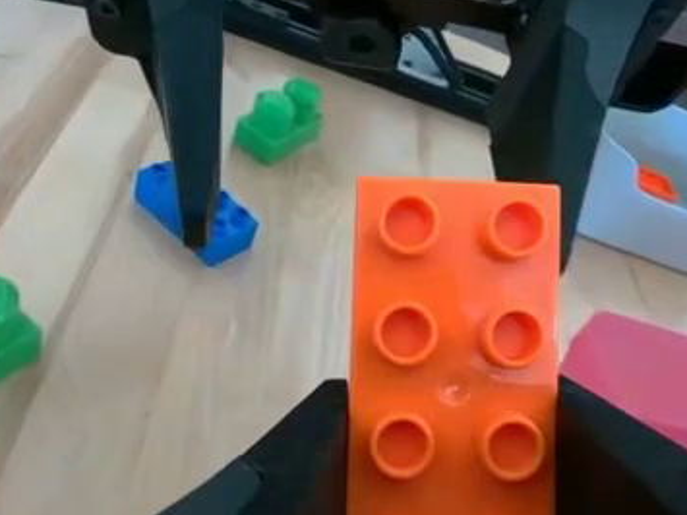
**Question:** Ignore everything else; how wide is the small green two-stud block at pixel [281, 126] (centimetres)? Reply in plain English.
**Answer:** The span of the small green two-stud block at pixel [281, 126] from edge to edge is 4.3 centimetres.

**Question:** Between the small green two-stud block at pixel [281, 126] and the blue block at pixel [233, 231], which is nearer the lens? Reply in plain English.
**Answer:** Between the small green two-stud block at pixel [281, 126] and the blue block at pixel [233, 231], the nearer to the camera turns out to be the blue block.

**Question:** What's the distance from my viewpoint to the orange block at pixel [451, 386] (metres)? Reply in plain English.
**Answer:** The camera sees the orange block at pixel [451, 386] at a depth of 0.094 metres.

